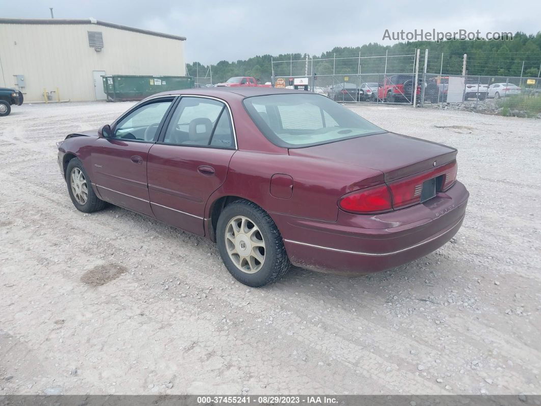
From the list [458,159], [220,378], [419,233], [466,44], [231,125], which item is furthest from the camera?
[466,44]

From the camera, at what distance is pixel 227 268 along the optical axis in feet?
12.1

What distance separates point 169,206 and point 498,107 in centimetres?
1932

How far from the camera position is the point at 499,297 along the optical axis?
10.8 feet

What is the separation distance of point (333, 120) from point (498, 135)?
9.56 metres

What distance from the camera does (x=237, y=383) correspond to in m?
2.48

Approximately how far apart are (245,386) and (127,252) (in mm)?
2289

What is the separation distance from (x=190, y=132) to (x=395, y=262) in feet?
7.06

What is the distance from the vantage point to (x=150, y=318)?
313 cm

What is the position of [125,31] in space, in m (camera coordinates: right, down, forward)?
(-11.82, -13.92, 34.97)

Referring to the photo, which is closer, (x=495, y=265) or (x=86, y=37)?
(x=495, y=265)

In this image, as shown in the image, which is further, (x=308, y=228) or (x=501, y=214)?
(x=501, y=214)

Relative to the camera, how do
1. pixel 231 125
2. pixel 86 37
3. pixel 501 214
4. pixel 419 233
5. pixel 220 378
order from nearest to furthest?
pixel 220 378 < pixel 419 233 < pixel 231 125 < pixel 501 214 < pixel 86 37

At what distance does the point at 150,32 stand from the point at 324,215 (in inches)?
1541

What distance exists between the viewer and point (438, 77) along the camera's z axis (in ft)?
72.1

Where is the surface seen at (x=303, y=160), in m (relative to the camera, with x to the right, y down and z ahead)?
(0.24, -0.30, 3.08)

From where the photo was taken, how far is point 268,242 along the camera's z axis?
128 inches

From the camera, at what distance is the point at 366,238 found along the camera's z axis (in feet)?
9.21

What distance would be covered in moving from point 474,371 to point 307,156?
1.72 meters

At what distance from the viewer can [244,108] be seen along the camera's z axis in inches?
142

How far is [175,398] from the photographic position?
7.83ft

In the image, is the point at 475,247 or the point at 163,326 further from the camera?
the point at 475,247

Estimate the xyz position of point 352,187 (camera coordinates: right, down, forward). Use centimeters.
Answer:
(54, -10, 281)
